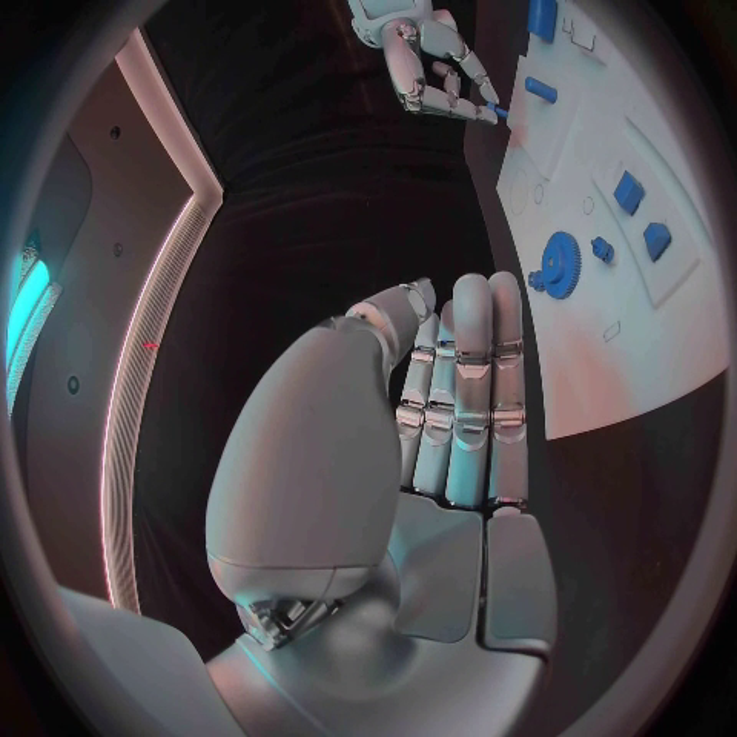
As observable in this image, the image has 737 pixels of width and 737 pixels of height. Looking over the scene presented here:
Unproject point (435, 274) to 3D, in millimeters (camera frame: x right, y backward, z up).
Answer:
(242, -734, 287)

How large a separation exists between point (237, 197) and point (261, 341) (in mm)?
1107

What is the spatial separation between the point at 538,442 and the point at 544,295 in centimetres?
15.3

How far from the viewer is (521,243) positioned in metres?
0.25

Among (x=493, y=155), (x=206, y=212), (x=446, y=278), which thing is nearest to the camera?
(x=493, y=155)

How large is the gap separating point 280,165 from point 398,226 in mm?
1003

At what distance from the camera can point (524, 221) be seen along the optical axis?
0.775 ft

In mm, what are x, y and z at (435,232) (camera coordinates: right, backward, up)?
(268, -775, 457)

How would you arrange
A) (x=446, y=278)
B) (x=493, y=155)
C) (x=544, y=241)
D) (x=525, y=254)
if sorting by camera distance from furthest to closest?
1. (x=446, y=278)
2. (x=493, y=155)
3. (x=525, y=254)
4. (x=544, y=241)

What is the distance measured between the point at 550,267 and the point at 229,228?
1606mm

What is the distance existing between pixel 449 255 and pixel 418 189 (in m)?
0.36

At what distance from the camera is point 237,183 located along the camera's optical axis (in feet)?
3.85

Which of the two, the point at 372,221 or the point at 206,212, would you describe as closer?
the point at 372,221

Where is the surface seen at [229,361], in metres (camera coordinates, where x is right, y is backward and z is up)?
(-0.665, -0.839, 0.026)

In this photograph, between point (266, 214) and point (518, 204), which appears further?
point (266, 214)

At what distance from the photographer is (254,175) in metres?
1.13

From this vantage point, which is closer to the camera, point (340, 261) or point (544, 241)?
point (544, 241)

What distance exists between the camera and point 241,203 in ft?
3.64

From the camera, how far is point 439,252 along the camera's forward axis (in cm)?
75.1

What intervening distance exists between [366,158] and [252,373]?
3.578 feet

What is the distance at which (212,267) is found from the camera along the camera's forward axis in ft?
3.35

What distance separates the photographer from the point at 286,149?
101.6 centimetres

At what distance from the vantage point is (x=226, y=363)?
2.759ft
